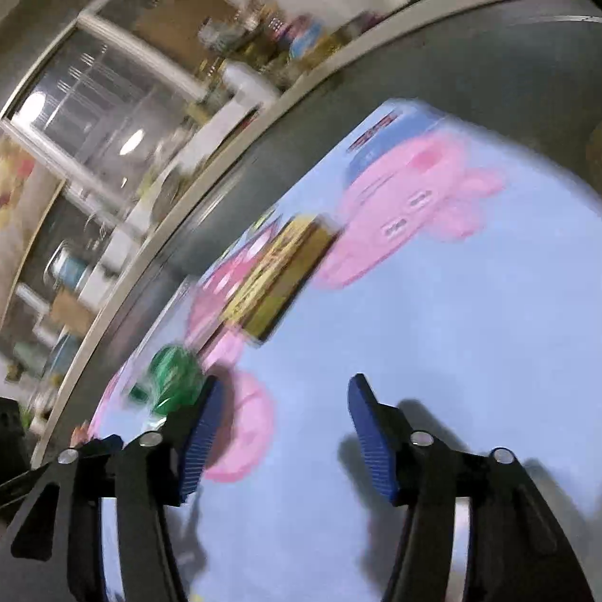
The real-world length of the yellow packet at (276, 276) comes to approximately 5 inches.
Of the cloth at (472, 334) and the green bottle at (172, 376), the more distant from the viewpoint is the green bottle.
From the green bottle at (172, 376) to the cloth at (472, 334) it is 8 inches.
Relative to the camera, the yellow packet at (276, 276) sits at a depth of 9 inches.
